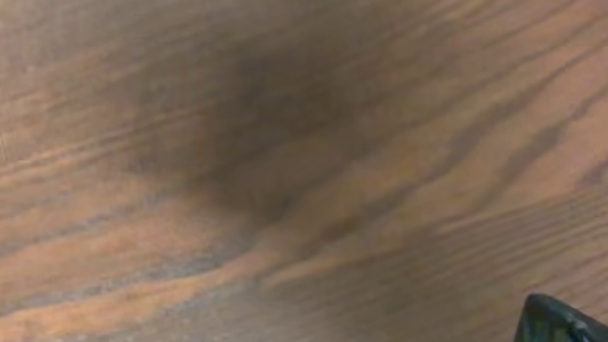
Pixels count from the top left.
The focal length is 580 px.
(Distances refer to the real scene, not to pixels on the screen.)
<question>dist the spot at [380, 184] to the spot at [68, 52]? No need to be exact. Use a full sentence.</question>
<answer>The segment joining the spot at [380, 184] and the spot at [68, 52] has a length of 16 cm.</answer>
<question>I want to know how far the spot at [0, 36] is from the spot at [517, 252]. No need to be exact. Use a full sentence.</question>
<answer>The direct distance between the spot at [0, 36] and the spot at [517, 252] works out to 26 cm.</answer>
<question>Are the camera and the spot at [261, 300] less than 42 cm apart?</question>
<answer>yes</answer>
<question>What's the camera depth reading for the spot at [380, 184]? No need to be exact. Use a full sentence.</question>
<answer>In this image, the depth of the spot at [380, 184] is roughly 26 cm.</answer>
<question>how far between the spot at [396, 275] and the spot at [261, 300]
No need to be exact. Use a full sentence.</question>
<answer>The distance of the spot at [396, 275] from the spot at [261, 300] is about 6 cm.</answer>
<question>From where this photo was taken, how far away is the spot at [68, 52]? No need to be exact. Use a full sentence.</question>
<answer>The distance between the lens and the spot at [68, 52] is 27 cm.</answer>
